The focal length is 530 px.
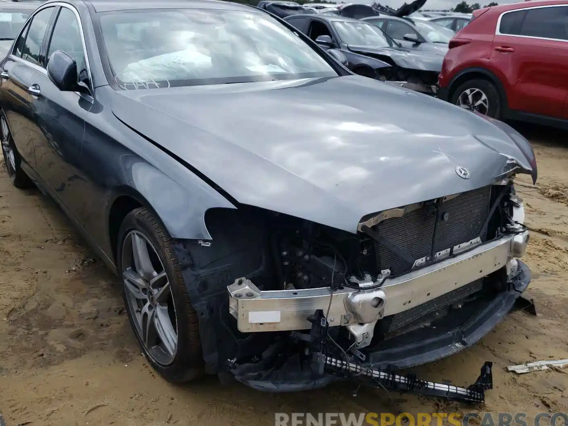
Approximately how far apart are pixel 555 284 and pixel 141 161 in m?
2.68

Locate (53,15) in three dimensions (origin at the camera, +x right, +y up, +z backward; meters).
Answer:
(-1.66, 1.42, -3.76)

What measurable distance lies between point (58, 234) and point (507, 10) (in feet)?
19.5

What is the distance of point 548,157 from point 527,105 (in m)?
0.70

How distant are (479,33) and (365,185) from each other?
5827mm

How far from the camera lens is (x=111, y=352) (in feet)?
8.91

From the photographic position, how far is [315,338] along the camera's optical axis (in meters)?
1.90

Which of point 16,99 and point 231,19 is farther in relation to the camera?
point 16,99

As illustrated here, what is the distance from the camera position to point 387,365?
2069 millimetres

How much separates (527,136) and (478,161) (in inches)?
213

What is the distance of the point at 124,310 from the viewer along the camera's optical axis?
3092mm

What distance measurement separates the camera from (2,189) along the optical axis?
202 inches

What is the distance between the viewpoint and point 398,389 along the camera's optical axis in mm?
2066

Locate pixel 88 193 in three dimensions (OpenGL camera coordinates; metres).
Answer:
(-1.03, 0.10, -2.77)

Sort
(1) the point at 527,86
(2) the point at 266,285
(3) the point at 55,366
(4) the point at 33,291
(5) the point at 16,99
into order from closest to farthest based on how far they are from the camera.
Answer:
(2) the point at 266,285 < (3) the point at 55,366 < (4) the point at 33,291 < (5) the point at 16,99 < (1) the point at 527,86

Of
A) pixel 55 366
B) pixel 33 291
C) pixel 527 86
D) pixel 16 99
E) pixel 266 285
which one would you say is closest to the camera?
pixel 266 285

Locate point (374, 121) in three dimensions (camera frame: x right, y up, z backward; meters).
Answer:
(0.42, 0.43, -2.47)

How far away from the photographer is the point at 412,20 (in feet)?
38.0

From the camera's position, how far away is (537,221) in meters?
4.33

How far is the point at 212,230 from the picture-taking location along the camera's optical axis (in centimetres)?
201

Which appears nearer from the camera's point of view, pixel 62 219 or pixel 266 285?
pixel 266 285

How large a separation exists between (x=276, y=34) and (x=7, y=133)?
9.48ft

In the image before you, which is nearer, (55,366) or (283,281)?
(283,281)
